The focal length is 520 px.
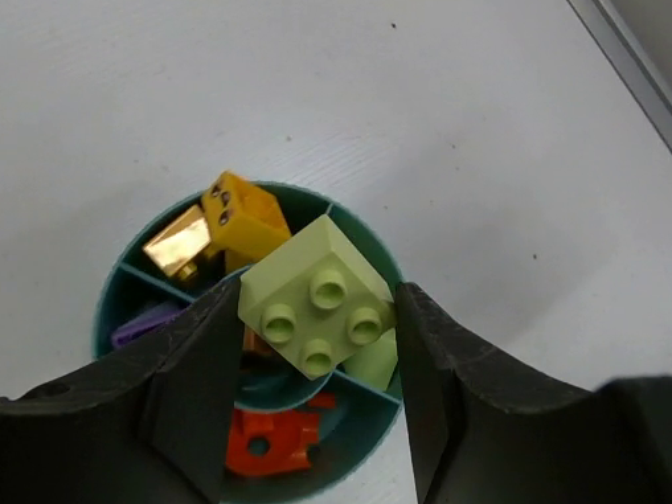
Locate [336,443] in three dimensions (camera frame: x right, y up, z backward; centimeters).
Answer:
(0.0, -10.2, -27.9)

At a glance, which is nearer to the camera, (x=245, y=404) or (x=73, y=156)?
(x=245, y=404)

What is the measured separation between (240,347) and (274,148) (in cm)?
23.5

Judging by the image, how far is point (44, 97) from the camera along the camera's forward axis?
32.4 centimetres

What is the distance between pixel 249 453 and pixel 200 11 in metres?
0.291

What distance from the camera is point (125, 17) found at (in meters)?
0.344

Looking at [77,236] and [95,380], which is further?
[77,236]

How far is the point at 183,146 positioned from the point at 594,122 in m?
0.326

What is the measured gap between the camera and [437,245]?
1.209 feet

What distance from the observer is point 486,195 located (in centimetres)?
38.4

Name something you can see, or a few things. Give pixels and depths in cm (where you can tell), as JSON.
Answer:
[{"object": "yellow lego", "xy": [249, 209], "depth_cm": 23.0}, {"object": "orange lego", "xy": [262, 442], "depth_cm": 27.9}, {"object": "lime green lego", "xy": [319, 293], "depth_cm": 13.8}, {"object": "purple lego", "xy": [147, 324]}, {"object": "shiny gold-brown lego", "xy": [176, 242], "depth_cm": 23.7}]

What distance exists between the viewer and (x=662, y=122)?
0.453 metres

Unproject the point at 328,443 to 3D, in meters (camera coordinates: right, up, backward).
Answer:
(-0.004, -0.104, -0.284)

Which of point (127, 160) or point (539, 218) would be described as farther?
point (539, 218)

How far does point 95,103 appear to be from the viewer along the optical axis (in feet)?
1.085

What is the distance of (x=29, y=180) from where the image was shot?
31.4 cm

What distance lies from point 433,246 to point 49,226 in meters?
0.249

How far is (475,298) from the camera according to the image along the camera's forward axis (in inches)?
14.50
